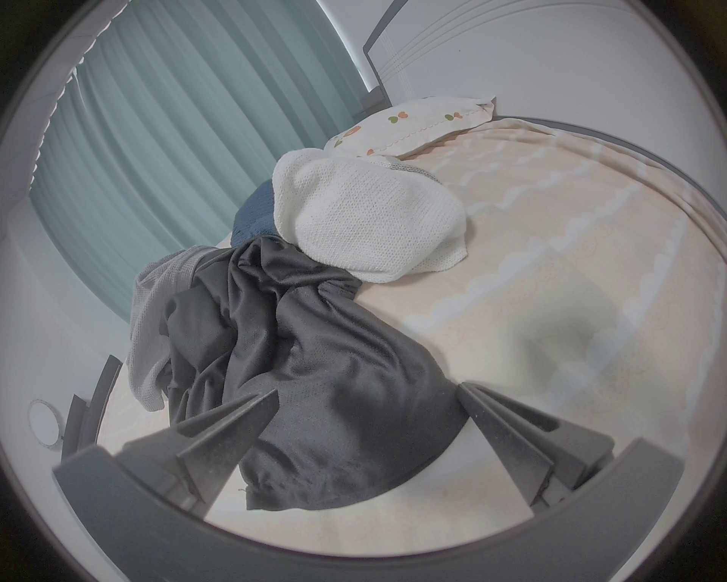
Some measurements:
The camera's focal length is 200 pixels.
> Tell me how far into the scene the spot at (204, 222) sits, measured from the camera.
Options: 44.8 inches | 73.2 inches | 119.5 inches
44.8 inches
> closer to camera: the spot at (464, 238) or the spot at (281, 448)?
Options: the spot at (281, 448) | the spot at (464, 238)
the spot at (281, 448)
> What's the distance from my viewpoint to the spot at (395, 136)?
Options: 13.8 inches | 26.8 inches
13.8 inches
> Determine whether the spot at (268, 319) or the spot at (475, 368) is closer to the camera.
Options: the spot at (475, 368) | the spot at (268, 319)
the spot at (475, 368)
> Estimate how far from the lens the spot at (519, 277) is.
Options: 4.4 inches | 16.4 inches | 8.5 inches | 31.7 inches
4.4 inches
> Checking: how far is the spot at (395, 136) from the spot at (464, 238)?
Options: 7.3 inches | 14.0 inches
14.0 inches
> Distance from the spot at (281, 448) to the spot at (475, 368)?
Options: 4.8 inches | 7.5 inches
4.8 inches
> Estimate, in the real 3D scene, the distance from the spot at (519, 277) to the spot at (268, 319).
Options: 12.6 inches | 7.5 inches
7.5 inches
